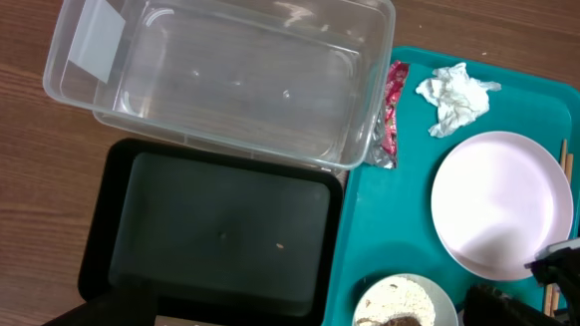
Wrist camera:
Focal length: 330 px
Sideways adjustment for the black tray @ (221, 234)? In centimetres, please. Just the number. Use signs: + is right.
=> -11.0
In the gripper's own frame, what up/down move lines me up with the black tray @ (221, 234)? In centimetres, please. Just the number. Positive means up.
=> -16.2
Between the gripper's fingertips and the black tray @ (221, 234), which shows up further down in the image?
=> the gripper's fingertips
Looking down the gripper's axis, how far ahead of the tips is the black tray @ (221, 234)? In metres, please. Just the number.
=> 0.255
